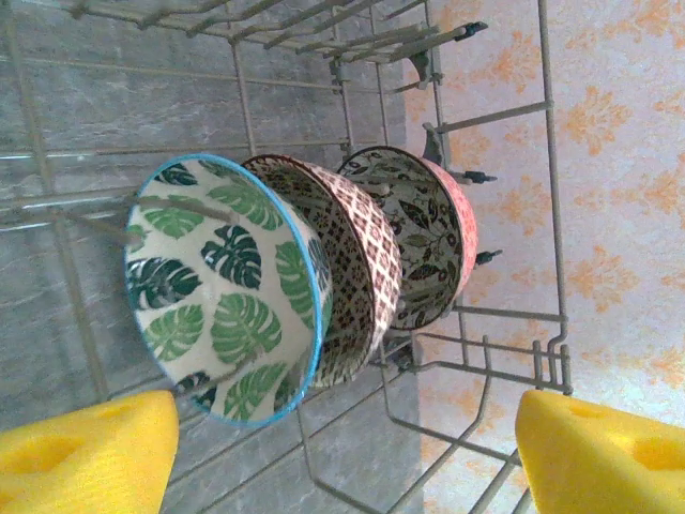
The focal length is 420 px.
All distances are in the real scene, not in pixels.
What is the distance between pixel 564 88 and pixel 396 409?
342 mm

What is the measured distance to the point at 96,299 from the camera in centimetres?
22.4

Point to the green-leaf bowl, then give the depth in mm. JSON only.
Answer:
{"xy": [225, 289], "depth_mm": 238}

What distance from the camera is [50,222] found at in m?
0.21

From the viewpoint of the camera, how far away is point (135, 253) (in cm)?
21.3

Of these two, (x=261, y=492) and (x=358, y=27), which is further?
(x=358, y=27)

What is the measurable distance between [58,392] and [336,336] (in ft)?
0.48

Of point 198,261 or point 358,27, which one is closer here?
point 198,261

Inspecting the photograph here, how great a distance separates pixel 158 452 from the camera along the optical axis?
0.09m

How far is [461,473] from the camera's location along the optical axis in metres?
0.48

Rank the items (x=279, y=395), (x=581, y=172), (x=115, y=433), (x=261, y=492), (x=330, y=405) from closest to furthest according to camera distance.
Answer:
(x=115, y=433) < (x=279, y=395) < (x=261, y=492) < (x=330, y=405) < (x=581, y=172)

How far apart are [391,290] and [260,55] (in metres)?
0.21

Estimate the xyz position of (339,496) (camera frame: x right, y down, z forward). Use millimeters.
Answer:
(-5, 160, 275)

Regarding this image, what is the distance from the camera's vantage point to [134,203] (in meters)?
0.20

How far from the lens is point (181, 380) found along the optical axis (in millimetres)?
213

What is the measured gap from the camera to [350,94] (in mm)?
371

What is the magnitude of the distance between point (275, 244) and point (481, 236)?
293 millimetres

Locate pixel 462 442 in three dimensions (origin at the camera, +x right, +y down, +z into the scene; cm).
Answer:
(8.5, 13.9, 30.5)

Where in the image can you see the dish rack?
[552,162]
